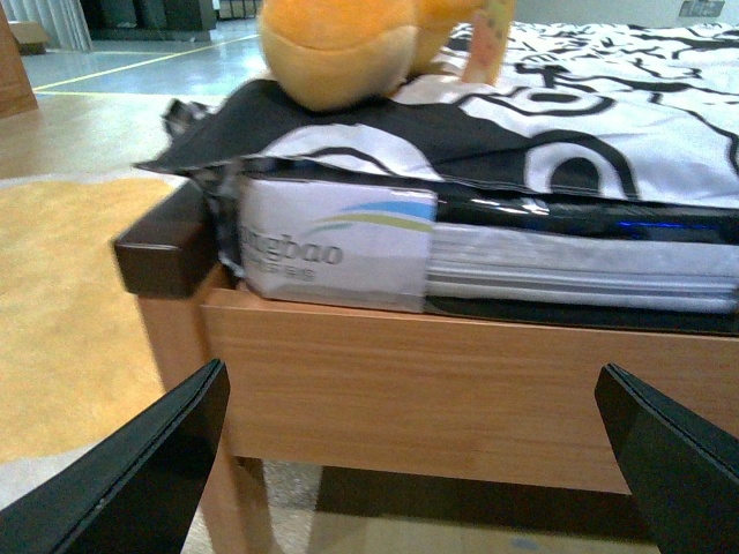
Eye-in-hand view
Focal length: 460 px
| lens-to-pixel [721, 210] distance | 24 cm. |
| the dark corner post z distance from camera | 25 cm. |
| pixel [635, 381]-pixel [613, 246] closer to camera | Pixel [635, 381]. |
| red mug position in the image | Red mug not visible. |
